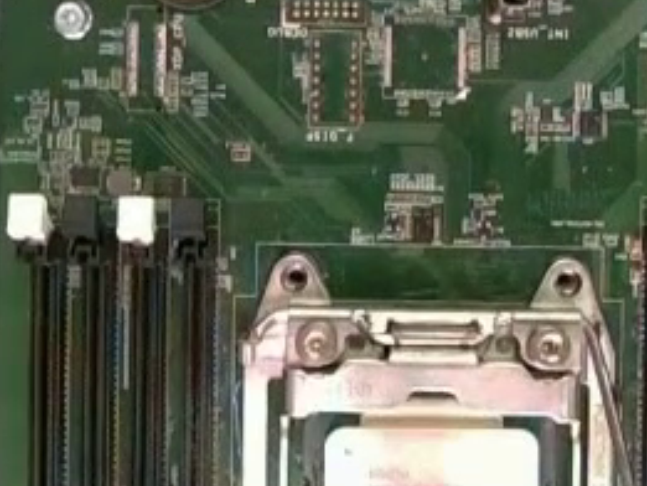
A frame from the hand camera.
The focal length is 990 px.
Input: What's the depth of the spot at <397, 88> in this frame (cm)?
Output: 20.0 centimeters
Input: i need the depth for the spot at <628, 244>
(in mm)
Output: 201 millimeters
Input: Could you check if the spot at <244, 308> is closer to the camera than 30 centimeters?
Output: yes
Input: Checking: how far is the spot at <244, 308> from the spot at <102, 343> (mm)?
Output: 29 millimeters
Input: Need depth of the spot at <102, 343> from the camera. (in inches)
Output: 7.9 inches
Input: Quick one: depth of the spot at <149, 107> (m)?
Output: 0.202 meters
